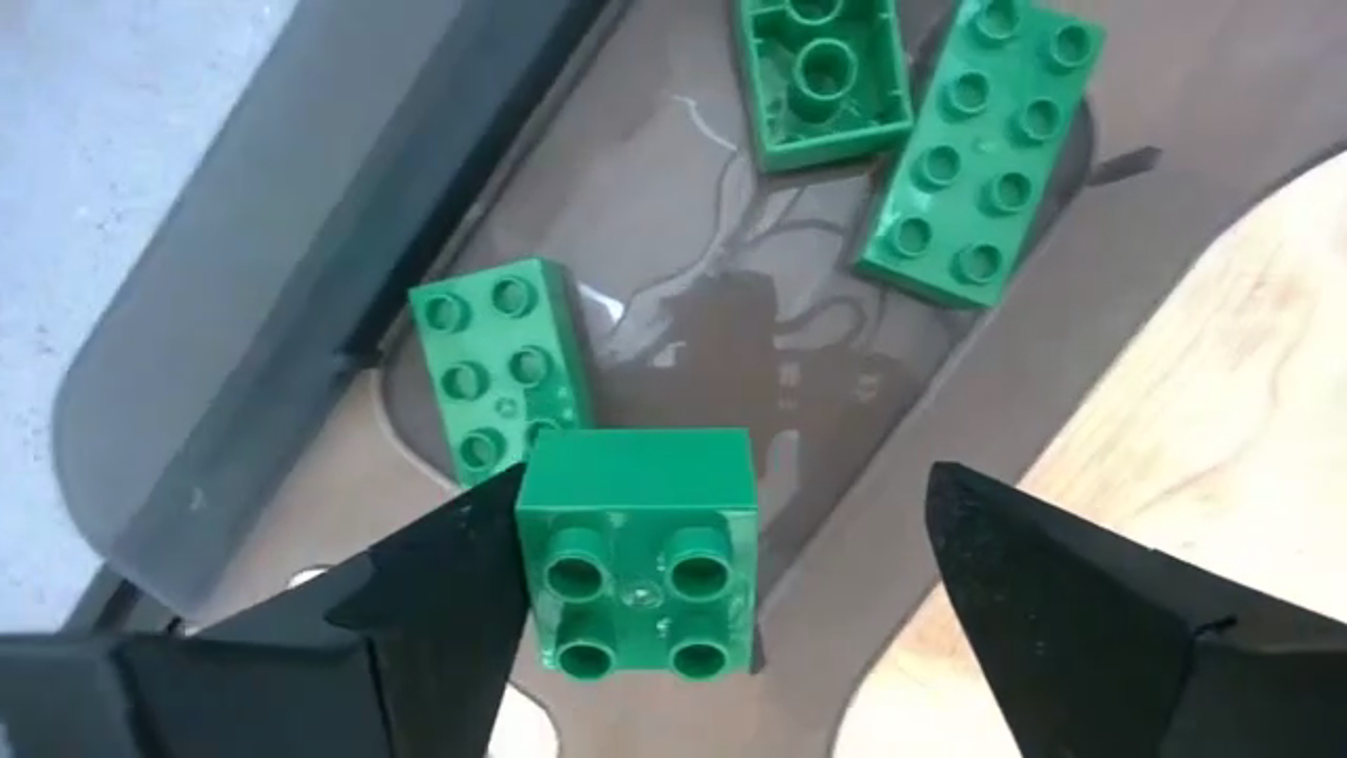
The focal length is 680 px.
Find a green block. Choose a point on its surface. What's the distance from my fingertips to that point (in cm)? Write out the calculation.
Where the fingertips would meet: pixel (742, 505), depth ≈ 11.0 cm
Green block: pixel (638, 580), depth ≈ 9.2 cm
Ahead = object depth - fingertip depth = 9.2 - 11.0 = -1.8 cm
Right of the fingertips ≈ -1.6 cm
Down from the fingertips ≈ 0.7 cm
Total distance = sqrt(ahead^2 + right^2 + down^2) = sqrt((-1.8)^2 + (-1.6)^2 + 0.7^2) = 2.5 cm
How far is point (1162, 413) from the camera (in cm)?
16.6
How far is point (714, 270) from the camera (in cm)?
16.7
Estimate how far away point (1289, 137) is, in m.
0.158
